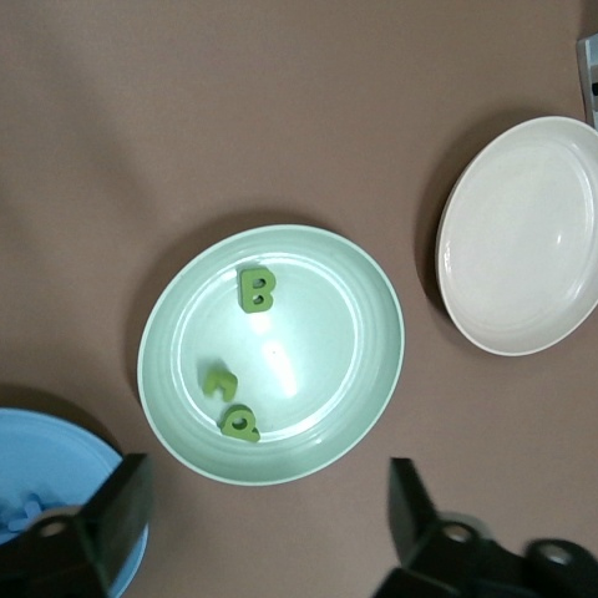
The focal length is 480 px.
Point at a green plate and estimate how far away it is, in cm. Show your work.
Location: (314, 360)
Edge pixels: (140, 355), (403, 355)
Apparent span = 403 − 140 = 263 px
Actual span ≈ 19.6 cm
Depth = focal length × actual span ÷ apparent span = 480 × 19.6 ÷ 263 = 35.8 cm
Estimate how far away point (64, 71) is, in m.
0.277
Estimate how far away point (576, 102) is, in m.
0.408
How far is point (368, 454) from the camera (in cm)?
42.9
